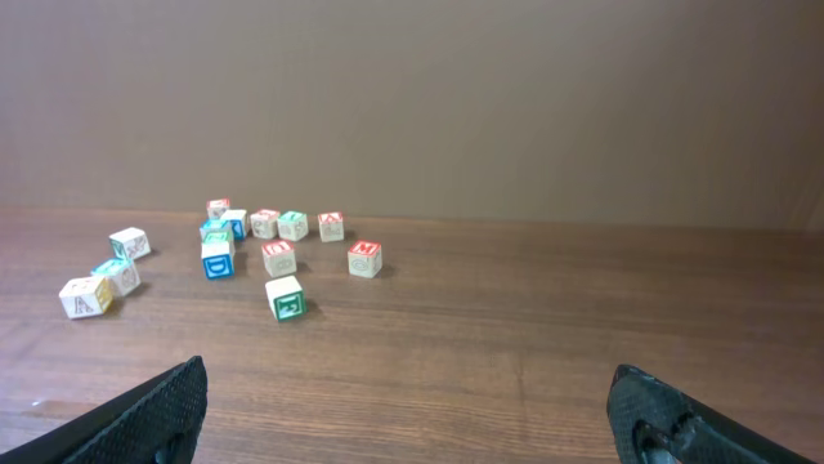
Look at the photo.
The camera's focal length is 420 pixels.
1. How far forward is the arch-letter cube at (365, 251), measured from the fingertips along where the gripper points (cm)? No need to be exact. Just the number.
36
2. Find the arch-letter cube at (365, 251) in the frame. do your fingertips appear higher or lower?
lower
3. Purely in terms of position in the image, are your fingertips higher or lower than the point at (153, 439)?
higher
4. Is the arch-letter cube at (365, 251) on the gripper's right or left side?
left
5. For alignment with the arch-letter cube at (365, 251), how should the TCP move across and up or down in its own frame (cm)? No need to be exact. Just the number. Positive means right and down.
[-5, 15]
